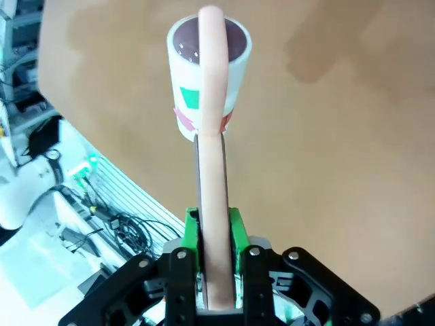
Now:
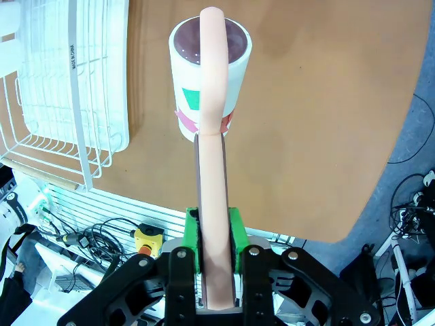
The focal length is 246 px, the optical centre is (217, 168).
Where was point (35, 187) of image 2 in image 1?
[81, 151]
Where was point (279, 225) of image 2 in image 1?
hidden
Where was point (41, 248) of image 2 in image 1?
[59, 199]
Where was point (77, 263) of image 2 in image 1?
[94, 231]
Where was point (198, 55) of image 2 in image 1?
moved
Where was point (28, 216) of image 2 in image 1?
[64, 179]
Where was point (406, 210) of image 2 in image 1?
hidden
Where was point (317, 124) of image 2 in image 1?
[400, 264]
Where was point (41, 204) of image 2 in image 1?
[83, 171]
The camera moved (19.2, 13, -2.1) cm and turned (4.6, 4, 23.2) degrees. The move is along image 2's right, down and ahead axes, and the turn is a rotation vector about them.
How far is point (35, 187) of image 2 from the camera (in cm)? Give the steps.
In image 1: (81, 151)
Lens distortion: too large to triangulate
Estimated depth: about 73.1 cm
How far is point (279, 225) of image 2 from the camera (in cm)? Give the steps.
In image 1: hidden, so can't triangulate
Estimated depth: about 48.5 cm
